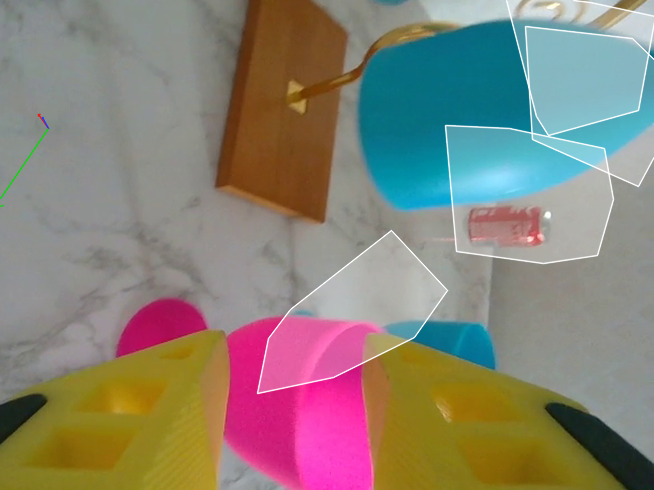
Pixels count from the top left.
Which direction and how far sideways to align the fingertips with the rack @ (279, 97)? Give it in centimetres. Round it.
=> left: 2 centimetres
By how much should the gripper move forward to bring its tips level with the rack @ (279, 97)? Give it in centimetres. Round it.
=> about 32 centimetres
